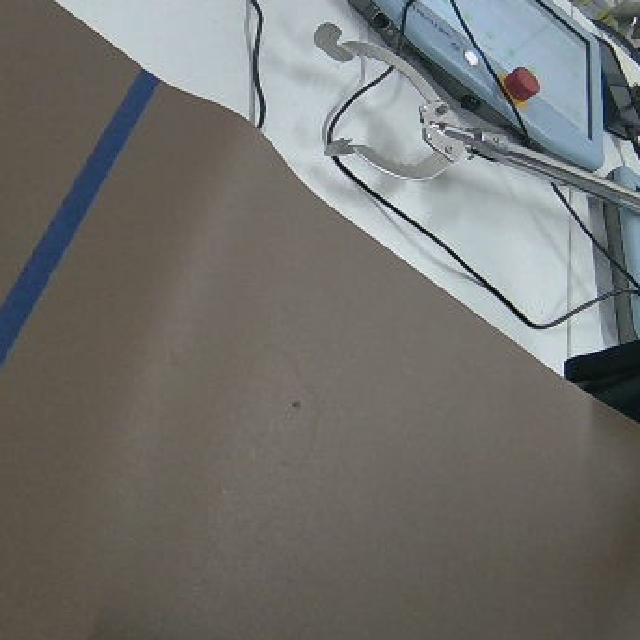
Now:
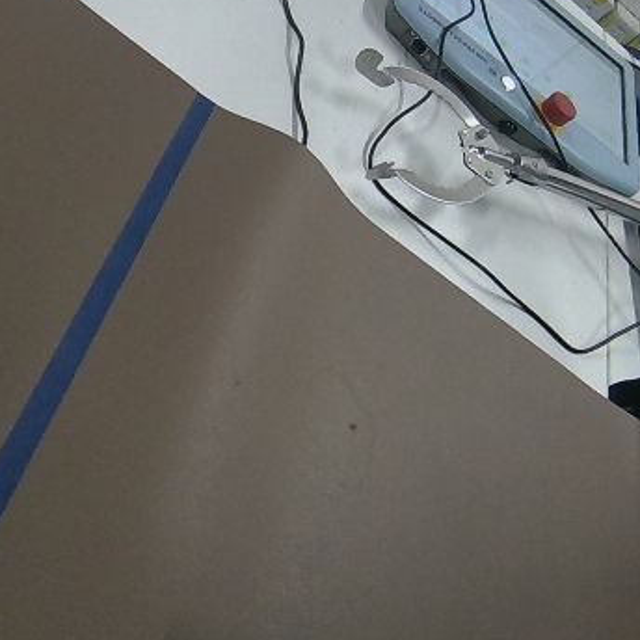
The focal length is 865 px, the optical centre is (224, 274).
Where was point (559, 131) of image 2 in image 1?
[521, 106]
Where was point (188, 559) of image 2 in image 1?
[122, 539]
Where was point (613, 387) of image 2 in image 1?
[568, 362]
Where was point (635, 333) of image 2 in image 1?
[597, 308]
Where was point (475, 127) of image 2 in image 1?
[435, 102]
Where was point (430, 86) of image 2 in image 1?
[391, 61]
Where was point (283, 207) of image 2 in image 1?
[229, 184]
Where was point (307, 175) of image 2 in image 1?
[254, 152]
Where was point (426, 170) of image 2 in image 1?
[387, 146]
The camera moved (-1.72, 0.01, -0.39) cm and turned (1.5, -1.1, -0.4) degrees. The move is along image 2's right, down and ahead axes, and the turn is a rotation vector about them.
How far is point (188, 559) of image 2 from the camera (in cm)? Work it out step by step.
Same point in image 1: (122, 539)
Lens distortion: small
Corrected for the turn = (122, 539) rotated by (-1.5, 1.1, 0.4) degrees = (136, 563)
Disparity in x = 136 - 188 = -52 px
Pixels from centre = 136 - 224 = -88 px
Depth = (focal length × move right - pixels from centre × move ahead) / disparity = (865 × (-1.72) - (-88) × (-0.39)) / (-52) = (-1487.8 - 34.32) / (-52) = -1522.12 / (-52) = 29.3 cm
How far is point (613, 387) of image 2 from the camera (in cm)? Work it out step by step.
Same point in image 1: (568, 362)
Lens distortion: small
Corrected for the turn = (568, 362) rotated by (-1.5, 1.1, 0.4) degrees = (588, 388)
Disparity in x = 588 - 613 = -25 px
Pixels from centre = 588 - 224 = 364 px
Depth = (focal length × move right - pixels from centre × move ahead) / disparity = (865 × (-1.72) - 364 × (-0.39)) / (-25) = (-1487.8 - (-141.96)) / (-25) = -1345.84 / (-25) = 53.8 cm
